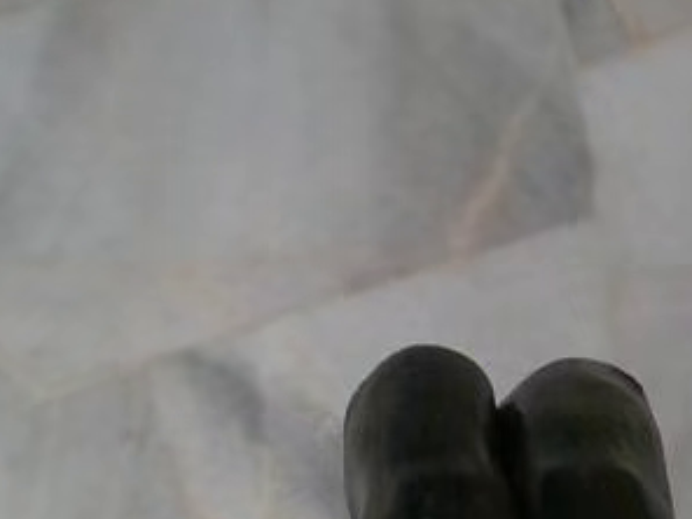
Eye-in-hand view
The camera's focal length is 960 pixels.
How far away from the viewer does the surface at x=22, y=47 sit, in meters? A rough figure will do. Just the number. 0.83
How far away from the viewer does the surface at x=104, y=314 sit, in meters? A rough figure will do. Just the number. 0.72
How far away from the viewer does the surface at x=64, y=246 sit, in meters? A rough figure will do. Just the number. 0.75
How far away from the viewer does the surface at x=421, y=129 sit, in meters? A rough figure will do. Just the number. 0.75
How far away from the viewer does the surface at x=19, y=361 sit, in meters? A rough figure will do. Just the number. 0.71
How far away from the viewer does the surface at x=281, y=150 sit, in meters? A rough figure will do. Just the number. 0.76
